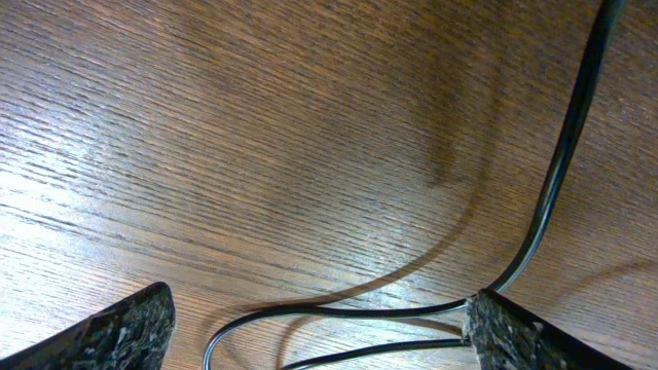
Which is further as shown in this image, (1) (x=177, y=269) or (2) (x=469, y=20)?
(1) (x=177, y=269)

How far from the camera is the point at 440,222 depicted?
118 millimetres

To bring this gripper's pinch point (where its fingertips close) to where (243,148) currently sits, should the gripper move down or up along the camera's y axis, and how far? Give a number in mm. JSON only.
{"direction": "up", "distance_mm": 45}

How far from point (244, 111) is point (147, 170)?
39 mm

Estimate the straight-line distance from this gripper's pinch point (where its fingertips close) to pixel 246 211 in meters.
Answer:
0.043

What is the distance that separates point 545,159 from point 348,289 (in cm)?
8.4

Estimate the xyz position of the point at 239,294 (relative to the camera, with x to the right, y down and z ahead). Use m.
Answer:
(-0.037, 0.044, 0.135)

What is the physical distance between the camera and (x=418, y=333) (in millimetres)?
146

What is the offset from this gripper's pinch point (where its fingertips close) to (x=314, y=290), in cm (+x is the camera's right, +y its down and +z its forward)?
(-0.6, 0.8, 3.8)

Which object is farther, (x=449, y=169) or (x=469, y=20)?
(x=449, y=169)

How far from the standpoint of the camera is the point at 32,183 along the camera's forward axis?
0.361 feet

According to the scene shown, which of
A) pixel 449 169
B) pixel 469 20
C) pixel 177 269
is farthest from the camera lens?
pixel 177 269

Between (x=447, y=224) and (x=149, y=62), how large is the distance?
0.350 ft

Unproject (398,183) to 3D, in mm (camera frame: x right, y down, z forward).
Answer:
(22, -1, 110)

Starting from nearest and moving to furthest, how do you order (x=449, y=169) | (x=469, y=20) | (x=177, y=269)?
(x=469, y=20) → (x=449, y=169) → (x=177, y=269)

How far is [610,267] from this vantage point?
12.8 cm

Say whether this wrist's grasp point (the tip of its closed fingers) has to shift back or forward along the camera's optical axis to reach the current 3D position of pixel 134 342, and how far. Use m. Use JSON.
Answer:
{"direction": "back", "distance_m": 0.020}

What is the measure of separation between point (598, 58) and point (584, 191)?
4.4 centimetres

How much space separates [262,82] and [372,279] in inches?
3.27

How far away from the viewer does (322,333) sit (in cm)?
14.6

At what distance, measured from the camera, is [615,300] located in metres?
0.137

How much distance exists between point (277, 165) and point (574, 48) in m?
0.091

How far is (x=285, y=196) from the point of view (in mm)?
113

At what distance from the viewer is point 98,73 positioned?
9.3 centimetres

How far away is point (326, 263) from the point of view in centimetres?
12.7

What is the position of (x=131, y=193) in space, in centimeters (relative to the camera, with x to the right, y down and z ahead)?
(-6.8, 0.3, 11.2)

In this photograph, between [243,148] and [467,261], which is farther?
[467,261]
